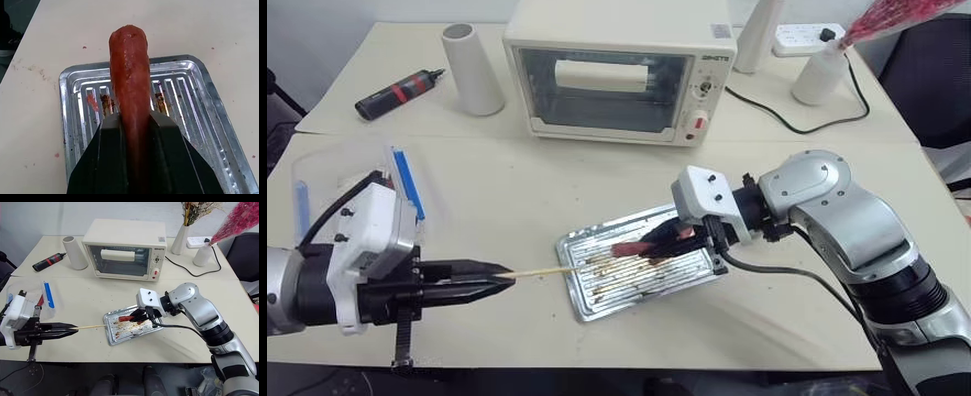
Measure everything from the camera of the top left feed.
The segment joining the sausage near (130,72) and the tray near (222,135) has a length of 149 mm.
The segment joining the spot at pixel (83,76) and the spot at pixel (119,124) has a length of 148 mm.
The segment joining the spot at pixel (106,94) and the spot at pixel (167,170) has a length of 159 mm.
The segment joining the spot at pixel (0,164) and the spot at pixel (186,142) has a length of 174 mm.
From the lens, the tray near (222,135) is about 207 mm away.
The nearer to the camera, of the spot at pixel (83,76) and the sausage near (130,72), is the sausage near (130,72).
